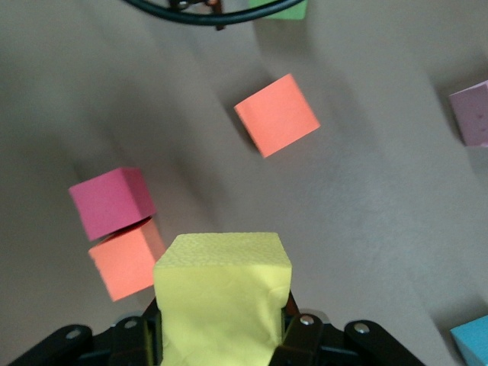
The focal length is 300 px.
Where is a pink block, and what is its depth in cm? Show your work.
Pixel: (112, 201)
Edges: (79, 214), (146, 187)
Size in the image = sqrt((146 - 79)^2 + (214 - 187)^2) = 72 px
Real size ≈ 7.8 cm
Distance from the camera = focal length * real size / size in the image = 300 * 7.8 / 72 = 32.5 cm
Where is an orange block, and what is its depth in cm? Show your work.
Pixel: (277, 116)
Edges: (248, 132), (305, 99)
Size in the image = sqrt((305 - 248)^2 + (132 - 99)^2) = 66 px
Real size ≈ 6.3 cm
Distance from the camera = focal length * real size / size in the image = 300 * 6.3 / 66 = 28.6 cm
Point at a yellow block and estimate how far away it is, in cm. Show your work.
Pixel: (223, 284)
Edges: (156, 299), (287, 299)
Size in the image = 287 - 156 = 131 px
Real size ≈ 5.4 cm
Distance from the camera = focal length * real size / size in the image = 300 * 5.4 / 131 = 12.4 cm
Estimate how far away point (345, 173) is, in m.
0.35
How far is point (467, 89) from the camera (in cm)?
29.8
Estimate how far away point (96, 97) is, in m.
0.36
